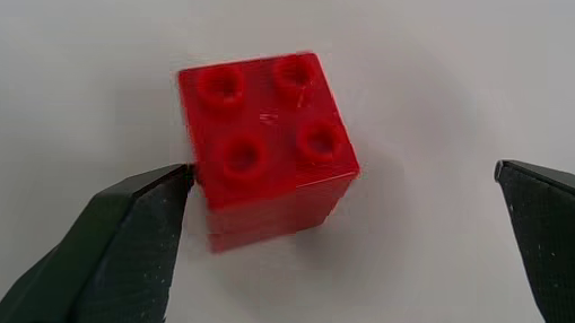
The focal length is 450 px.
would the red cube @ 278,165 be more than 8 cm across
No.
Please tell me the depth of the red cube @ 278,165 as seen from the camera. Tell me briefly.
Somewhere near 9.5 cm.
